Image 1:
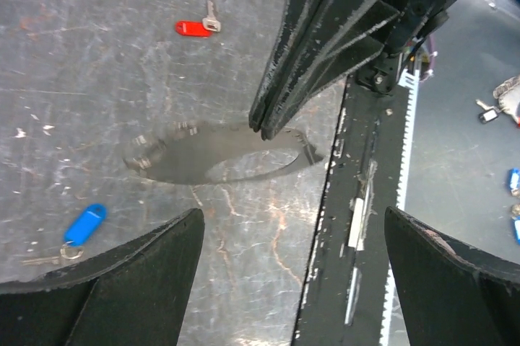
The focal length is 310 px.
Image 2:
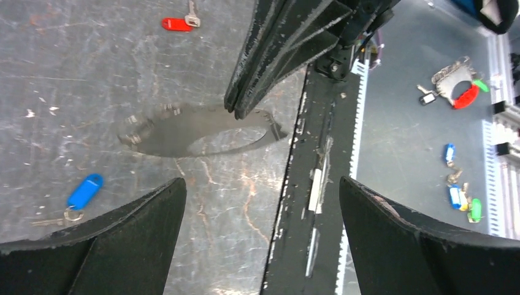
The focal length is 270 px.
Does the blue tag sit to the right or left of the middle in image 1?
Left.
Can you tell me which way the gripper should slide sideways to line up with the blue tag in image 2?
Left.
